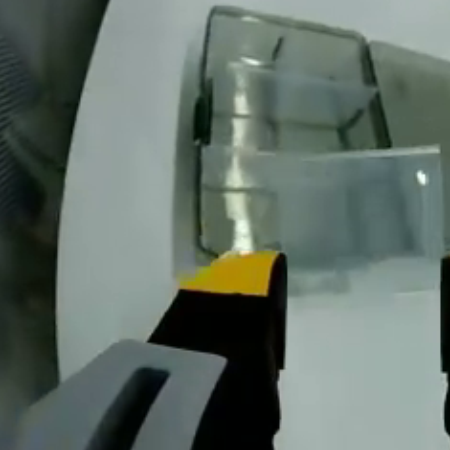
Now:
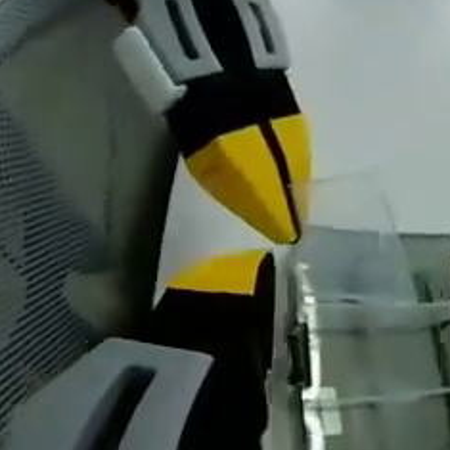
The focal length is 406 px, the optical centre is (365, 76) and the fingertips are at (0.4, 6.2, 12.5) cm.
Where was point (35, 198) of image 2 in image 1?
out of view
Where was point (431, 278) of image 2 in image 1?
[340, 79]
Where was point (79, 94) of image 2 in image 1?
out of view
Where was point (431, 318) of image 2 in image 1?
[336, 100]
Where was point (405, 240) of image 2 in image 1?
[314, 34]
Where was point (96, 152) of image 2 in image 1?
out of view
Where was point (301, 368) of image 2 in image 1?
[204, 127]
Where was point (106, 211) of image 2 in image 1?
[43, 35]
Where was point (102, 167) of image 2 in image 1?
out of view
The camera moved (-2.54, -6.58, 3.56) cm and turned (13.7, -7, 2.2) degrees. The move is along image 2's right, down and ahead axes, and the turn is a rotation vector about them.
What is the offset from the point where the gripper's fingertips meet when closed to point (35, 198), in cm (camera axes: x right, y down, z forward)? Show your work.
In image 1: out of view, so can't triangulate
Depth by eye ≈ 15.8 cm
Right of the camera ≈ -17.8 cm
Down from the camera ≈ 6.6 cm
From the fingertips = (right, down, depth) - fingertips = (-17.8, 6.6, 15.8) - (0.4, 6.2, 12.5) = (-18.2, 0.4, 3.3) cm
If I closed now, would that point be between the fingertips? no
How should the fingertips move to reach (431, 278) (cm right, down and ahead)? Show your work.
In image 1: (340, 79)
Lens distortion: too large to triangulate
Depth by eye ≈ 26.8 cm
Right of the camera ≈ 4.9 cm
Down from the camera ≈ 14.8 cm
From the fingertips = (right, down, depth) - fingertips = (4.9, 14.8, 26.8) - (0.4, 6.2, 12.5) = (4.5, 8.6, 14.3) cm
If I closed now, would that point be between the fingertips? no
